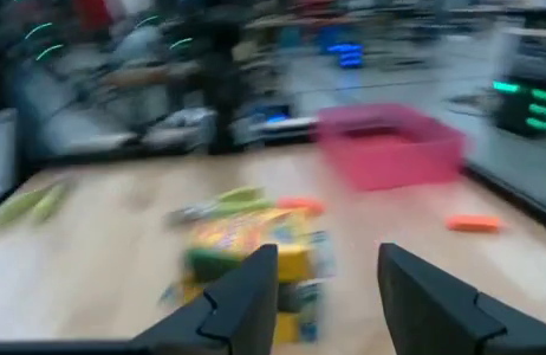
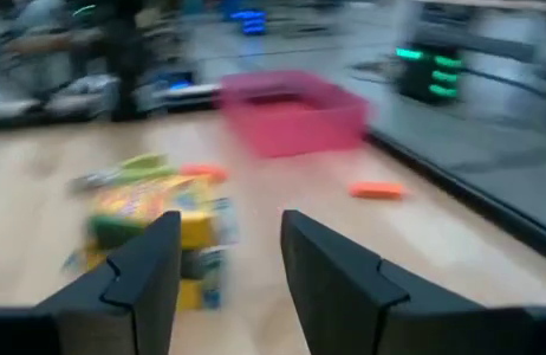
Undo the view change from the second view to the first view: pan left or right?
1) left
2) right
2

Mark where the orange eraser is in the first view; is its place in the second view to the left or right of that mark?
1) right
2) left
2

